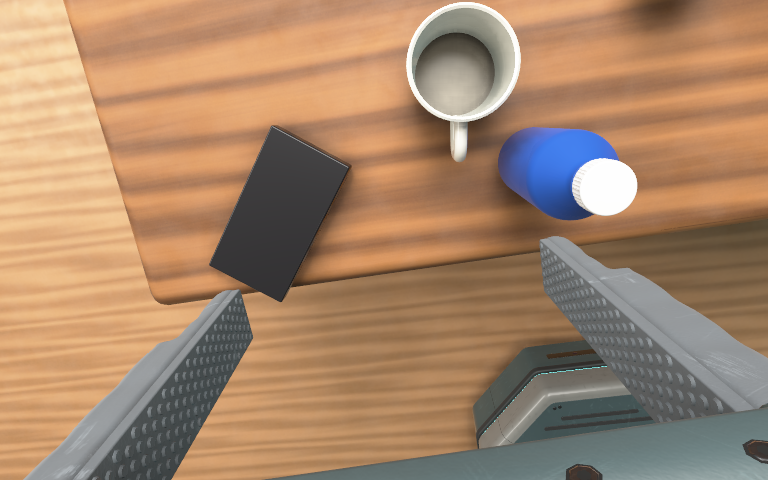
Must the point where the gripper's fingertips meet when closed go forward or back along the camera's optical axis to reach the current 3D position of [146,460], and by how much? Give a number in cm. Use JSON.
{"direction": "back", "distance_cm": 8.6}

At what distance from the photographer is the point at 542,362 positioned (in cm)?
120.4

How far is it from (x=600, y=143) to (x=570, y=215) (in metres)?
0.05

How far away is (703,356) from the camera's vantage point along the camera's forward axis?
0.10m

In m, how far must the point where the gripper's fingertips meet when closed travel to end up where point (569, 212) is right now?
0.19

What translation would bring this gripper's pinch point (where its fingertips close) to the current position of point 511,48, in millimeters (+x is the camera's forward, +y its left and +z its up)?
(176, -99, 175)

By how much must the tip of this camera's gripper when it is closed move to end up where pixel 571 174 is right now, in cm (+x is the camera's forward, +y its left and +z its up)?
(11.1, -12.1, 6.5)

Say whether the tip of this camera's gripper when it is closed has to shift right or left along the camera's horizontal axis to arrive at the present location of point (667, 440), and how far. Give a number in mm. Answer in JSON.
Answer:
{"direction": "right", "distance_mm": 37}

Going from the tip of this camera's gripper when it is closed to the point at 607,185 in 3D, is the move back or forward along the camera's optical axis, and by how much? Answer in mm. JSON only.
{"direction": "forward", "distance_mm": 81}

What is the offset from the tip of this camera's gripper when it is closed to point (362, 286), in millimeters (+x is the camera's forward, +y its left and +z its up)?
(1116, 63, -107)

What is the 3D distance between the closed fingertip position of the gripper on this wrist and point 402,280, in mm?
1108

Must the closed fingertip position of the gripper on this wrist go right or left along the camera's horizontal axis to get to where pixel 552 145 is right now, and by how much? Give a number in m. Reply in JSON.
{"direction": "right", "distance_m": 0.117}

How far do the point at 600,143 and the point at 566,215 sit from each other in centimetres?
5.5

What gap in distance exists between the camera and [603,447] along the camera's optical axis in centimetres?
7.0

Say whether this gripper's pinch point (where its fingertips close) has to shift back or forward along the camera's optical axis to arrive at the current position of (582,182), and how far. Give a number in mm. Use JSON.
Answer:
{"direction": "forward", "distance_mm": 81}

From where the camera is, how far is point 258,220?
50.7cm

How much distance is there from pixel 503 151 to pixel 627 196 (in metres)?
0.19

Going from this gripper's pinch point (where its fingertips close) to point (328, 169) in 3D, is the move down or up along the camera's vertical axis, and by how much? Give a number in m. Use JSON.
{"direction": "up", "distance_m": 0.094}

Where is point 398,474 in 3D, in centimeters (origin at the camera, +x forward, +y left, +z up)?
(7.2, -0.2, -3.5)

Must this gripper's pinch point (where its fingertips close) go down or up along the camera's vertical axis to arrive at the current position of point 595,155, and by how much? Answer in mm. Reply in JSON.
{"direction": "up", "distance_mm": 78}
